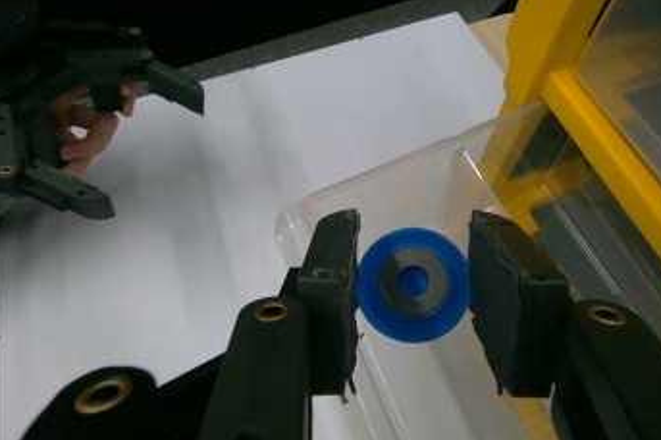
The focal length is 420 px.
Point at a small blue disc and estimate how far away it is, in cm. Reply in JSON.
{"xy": [413, 269], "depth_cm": 9.1}
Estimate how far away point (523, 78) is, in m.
0.167
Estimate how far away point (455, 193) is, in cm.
19.0
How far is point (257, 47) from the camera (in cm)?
137.3
